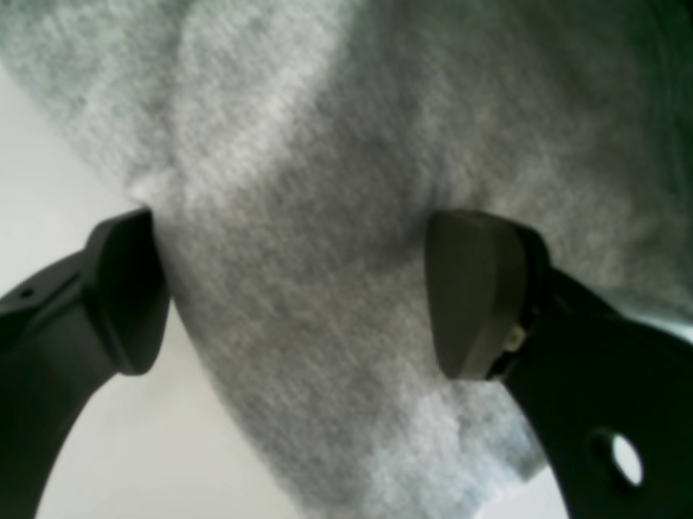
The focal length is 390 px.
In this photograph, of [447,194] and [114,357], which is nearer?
[114,357]

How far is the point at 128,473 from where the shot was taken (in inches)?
4.54

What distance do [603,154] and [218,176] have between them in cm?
10.4

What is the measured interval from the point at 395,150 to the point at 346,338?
5.1cm

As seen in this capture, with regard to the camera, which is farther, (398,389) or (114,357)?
(398,389)

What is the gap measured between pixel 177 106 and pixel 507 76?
0.284 feet

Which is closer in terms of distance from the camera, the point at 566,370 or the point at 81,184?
the point at 566,370

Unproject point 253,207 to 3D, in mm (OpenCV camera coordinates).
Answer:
(-23, -12, 93)

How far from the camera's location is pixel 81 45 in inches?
3.60

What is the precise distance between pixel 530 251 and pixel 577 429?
0.031 metres

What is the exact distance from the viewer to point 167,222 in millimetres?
91

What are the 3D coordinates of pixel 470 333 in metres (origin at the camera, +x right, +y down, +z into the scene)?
(0.024, 0.015, 0.080)

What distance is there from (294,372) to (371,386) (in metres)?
0.021

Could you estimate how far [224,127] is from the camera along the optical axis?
9.4 cm

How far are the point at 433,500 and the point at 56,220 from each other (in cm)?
13.7

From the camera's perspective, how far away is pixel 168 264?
93 millimetres

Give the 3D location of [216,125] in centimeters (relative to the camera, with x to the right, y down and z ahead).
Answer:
(-3.2, -3.3, 9.3)

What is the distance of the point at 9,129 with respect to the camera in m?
0.104

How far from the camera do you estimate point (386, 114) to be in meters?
0.100

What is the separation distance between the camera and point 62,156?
107 mm

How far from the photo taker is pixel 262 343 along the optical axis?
103mm
